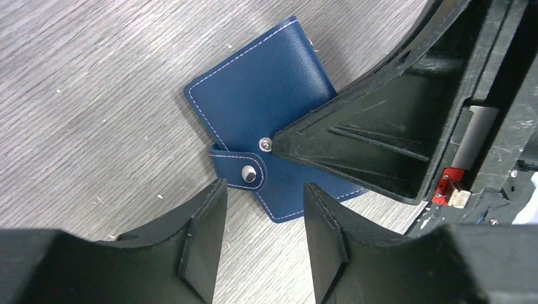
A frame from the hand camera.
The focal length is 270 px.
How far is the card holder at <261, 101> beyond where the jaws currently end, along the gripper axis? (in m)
About 0.037 m, forward only.
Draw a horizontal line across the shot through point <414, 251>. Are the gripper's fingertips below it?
No.
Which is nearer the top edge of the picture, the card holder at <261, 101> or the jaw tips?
The card holder at <261, 101> is nearer the top of the picture than the jaw tips.
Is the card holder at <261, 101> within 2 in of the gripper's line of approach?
Yes.
